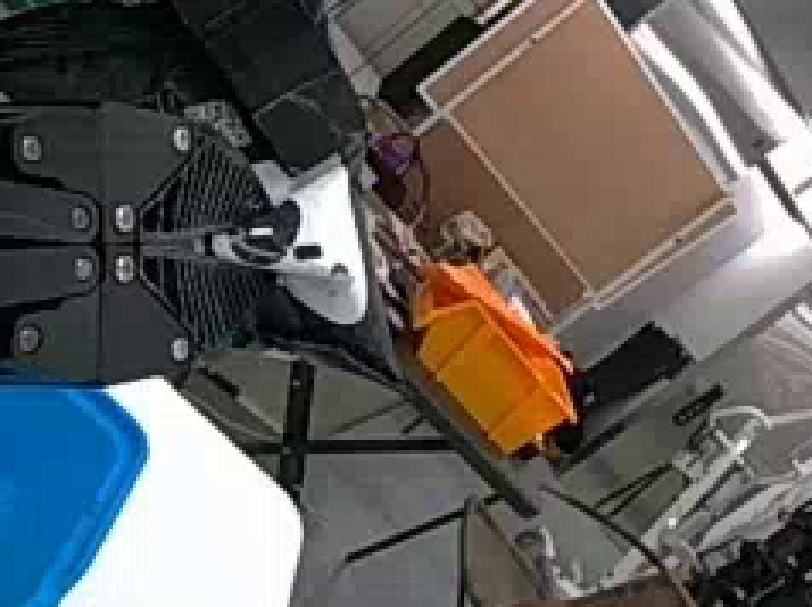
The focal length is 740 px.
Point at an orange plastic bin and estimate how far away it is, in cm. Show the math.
Position in the image: (489, 356)
Edge pixels: (427, 284), (552, 424)
Size in pixels = sqrt((552 - 427)^2 + (424 - 284)^2) = 188 px
Actual size: about 35.4 cm
Depth = focal length * actual size / size in pixels = 740 * 35.4 / 188 = 139.3 cm
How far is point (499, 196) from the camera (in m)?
3.58
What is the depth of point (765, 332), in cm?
508.0
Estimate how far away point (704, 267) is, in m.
5.43
